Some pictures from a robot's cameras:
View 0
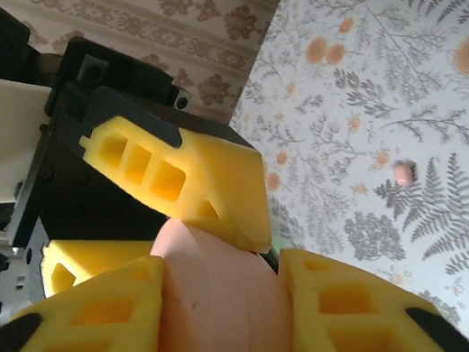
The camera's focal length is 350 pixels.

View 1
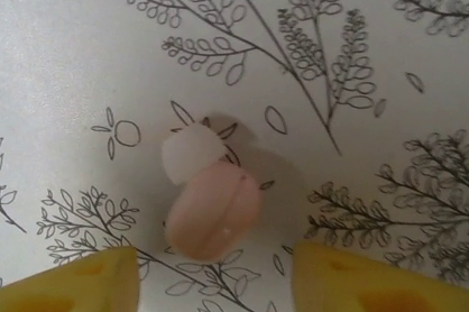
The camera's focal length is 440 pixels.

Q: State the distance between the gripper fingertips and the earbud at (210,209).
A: 0.015 m.
